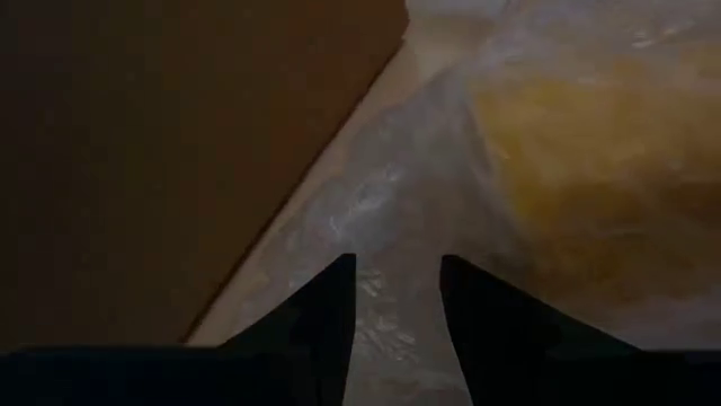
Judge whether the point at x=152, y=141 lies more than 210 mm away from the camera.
No
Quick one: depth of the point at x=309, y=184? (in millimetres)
189 mm from the camera.
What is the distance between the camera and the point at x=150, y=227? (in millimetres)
Close to 130 mm.
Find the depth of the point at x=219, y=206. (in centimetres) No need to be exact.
About 15 cm from the camera.
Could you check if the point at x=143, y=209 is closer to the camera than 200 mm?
Yes
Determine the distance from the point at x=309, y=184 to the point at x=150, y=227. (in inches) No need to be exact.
It's about 3 in.
